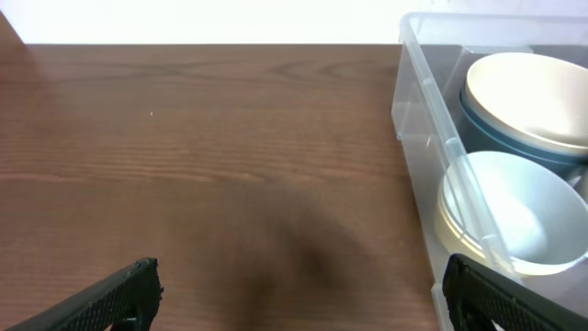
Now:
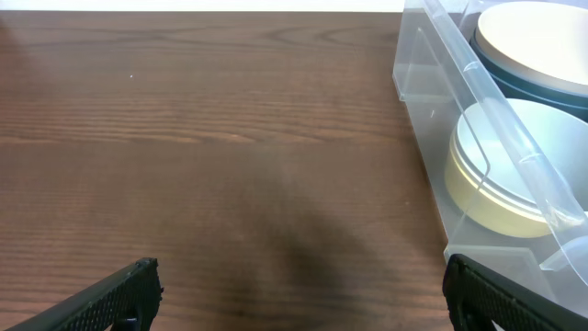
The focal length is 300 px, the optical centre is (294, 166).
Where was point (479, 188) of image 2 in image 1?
[460, 238]
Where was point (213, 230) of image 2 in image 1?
[229, 267]
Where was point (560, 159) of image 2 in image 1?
[536, 209]
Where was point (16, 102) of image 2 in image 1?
[50, 140]
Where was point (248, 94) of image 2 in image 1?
[258, 132]
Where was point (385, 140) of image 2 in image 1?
[382, 179]
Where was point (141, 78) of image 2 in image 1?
[160, 115]
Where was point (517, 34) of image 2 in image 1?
[504, 83]
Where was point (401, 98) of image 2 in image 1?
[398, 137]
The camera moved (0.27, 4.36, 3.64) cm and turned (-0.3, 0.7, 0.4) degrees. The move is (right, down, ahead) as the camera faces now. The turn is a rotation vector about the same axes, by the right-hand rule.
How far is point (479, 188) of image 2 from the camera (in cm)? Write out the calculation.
Match in image 1: (460, 238)
Lens distortion: small
With the camera's turn undone = (460, 238) rotated by (0.3, -0.7, -0.4) degrees = (456, 235)
Shift in y = 235 - 188 = 47 px
Pixels from centre = 235 - 166 = 69 px
Depth = (focal length * move down - pixels from centre * move ahead) / shift = (300 * 4.36 - 69 * 3.64) / 47 = (1308 - 251.16) / 47 = 1056.84 / 47 = 22.5 cm
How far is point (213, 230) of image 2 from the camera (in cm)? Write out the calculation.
Match in image 1: (229, 267)
Lens distortion: small
With the camera's turn undone = (229, 267) rotated by (0.3, -0.7, -0.4) degrees = (226, 266)
Shift in y = 266 - 230 = 36 px
Pixels from centre = 266 - 166 = 100 px
Depth = (focal length * move down - pixels from centre * move ahead) / shift = (300 * 4.36 - 100 * 3.64) / 36 = (1308 - 364) / 36 = 944 / 36 = 26.2 cm
